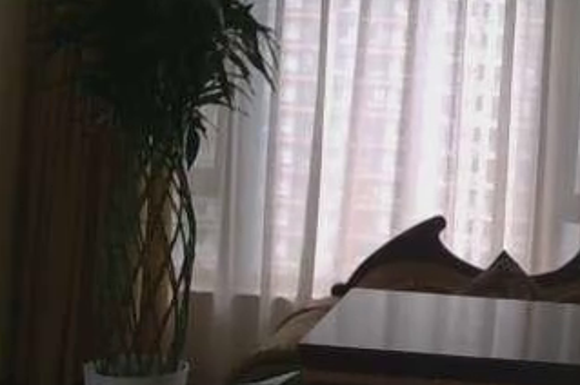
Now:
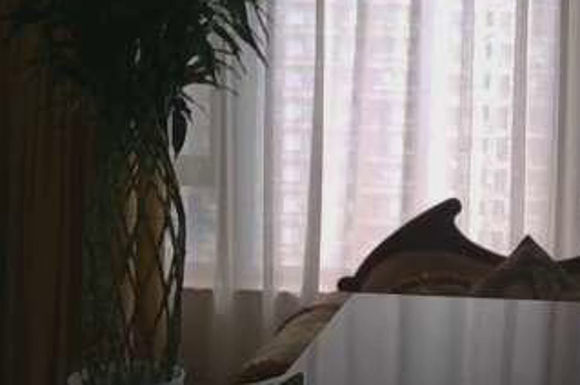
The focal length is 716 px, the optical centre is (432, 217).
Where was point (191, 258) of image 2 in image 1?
[197, 263]
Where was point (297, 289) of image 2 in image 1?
[292, 295]
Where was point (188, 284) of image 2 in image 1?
[193, 285]
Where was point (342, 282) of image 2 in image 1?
[335, 288]
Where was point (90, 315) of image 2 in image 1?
[106, 309]
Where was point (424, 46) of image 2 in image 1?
[418, 75]
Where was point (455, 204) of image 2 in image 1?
[440, 221]
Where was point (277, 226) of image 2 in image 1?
[275, 236]
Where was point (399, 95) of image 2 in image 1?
[393, 119]
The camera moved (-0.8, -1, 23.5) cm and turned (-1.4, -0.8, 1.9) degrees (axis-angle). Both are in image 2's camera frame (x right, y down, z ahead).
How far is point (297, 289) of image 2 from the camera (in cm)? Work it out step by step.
Same point in image 1: (292, 295)
Lens distortion: small
With the camera's turn undone = (292, 295) rotated by (1.4, 0.8, -1.9) degrees = (305, 282)
Shift in x = 305 - 297 = 8 px, too small to triangulate
Estimated depth: about 282.1 cm
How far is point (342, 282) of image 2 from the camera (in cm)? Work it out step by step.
Same point in image 1: (335, 288)
Lens distortion: small
With the camera's turn undone = (335, 288) rotated by (1.4, 0.8, -1.9) degrees = (347, 273)
Shift in y = 273 - 282 = -9 px, too small to triangulate
Estimated depth: about 220.3 cm
